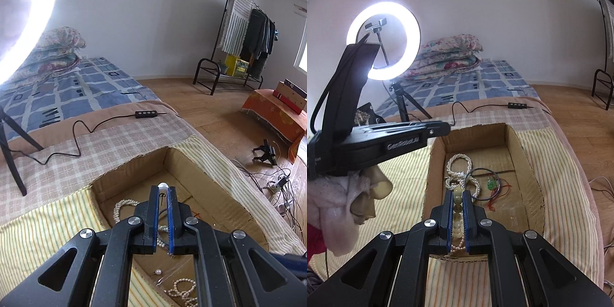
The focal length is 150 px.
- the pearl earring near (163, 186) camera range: 4.9 in.
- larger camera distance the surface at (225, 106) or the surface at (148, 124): The surface at (225, 106).
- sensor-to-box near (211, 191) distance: 9.7 in.
